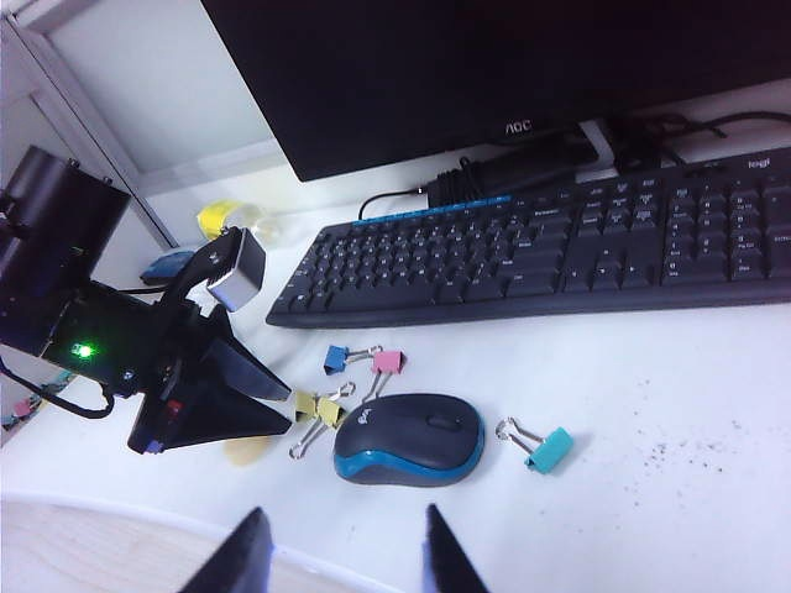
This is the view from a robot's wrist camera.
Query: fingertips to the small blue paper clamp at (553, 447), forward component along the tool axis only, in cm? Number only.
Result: 15.7
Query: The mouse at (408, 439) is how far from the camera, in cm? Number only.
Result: 32.8
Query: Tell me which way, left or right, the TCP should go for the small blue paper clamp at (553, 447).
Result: right
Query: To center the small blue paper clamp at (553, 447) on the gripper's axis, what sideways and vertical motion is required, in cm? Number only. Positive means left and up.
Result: (-8.7, -14.9)
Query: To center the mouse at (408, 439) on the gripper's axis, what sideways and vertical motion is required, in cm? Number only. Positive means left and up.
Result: (-0.9, -16.1)
